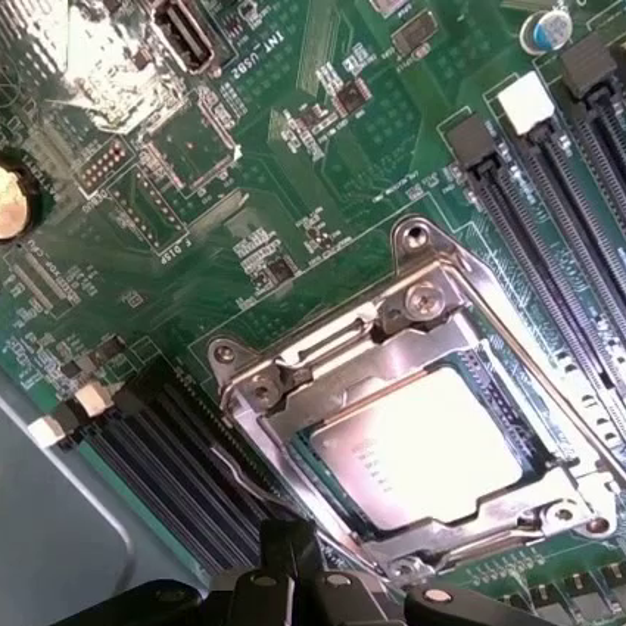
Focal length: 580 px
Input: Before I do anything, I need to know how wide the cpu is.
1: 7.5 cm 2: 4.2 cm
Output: 2
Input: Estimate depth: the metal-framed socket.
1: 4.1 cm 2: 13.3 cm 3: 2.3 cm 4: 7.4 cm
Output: 2
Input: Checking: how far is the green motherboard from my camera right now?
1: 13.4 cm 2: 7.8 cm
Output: 1
